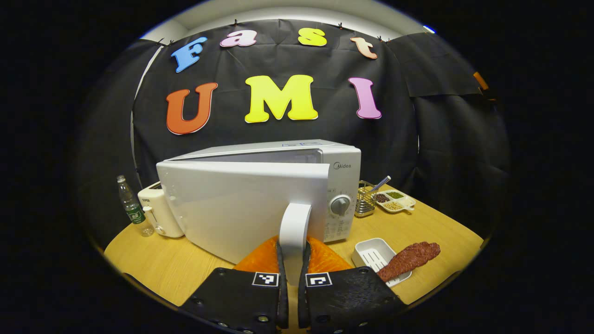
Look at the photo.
(1) Guess how far the white microwave oven at (341, 160) is from the lens. Reply in plain English.
Solution: The white microwave oven at (341, 160) sits about 230 millimeters away.
(2) Is the spot at (313, 207) nearer to the camera than the small white tray at (373, 255), or the other way round? Reply in plain English.
Solution: The spot at (313, 207), by the look of it.
(3) Depth to the microwave door at (232, 208), please. Reply in plain English.
Solution: 151 millimeters from the camera.
(4) I want to know how far the spot at (405, 106) is from the camera. Reply in plain English.
Solution: 666 millimeters or so.
(5) ok so the spot at (229, 179) and the spot at (254, 121), which one is further away from the camera in this shot
Reply in plain English.
Solution: That's the spot at (254, 121).
